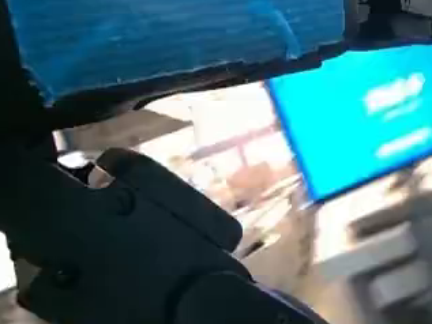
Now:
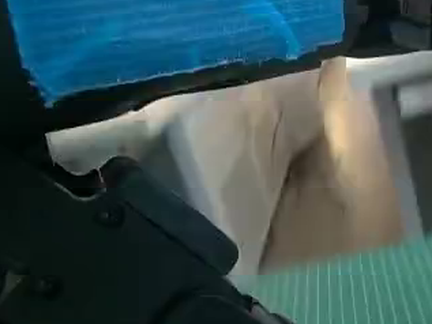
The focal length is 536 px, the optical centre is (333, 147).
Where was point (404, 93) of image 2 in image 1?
[381, 280]
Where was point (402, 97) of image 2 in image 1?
[380, 284]
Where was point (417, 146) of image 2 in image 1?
out of view
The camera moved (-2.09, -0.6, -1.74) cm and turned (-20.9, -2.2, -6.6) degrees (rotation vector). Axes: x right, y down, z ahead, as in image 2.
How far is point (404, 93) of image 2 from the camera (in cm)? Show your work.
Same point in image 1: (381, 280)
Lens distortion: small
With the camera's turn undone = (381, 280) rotated by (20.9, 2.2, 6.6) degrees = (396, 88)
Parallax in x = 396 − 404 = -8 px, too small to triangulate
Estimated depth ≈ 118.5 cm
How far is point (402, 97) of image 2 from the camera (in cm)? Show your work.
Same point in image 1: (380, 284)
Lens distortion: small
With the camera's turn undone = (380, 284) rotated by (20.9, 2.2, 6.6) degrees = (395, 91)
Parallax in x = 395 − 402 = -7 px, too small to triangulate
Estimated depth ≈ 118.4 cm
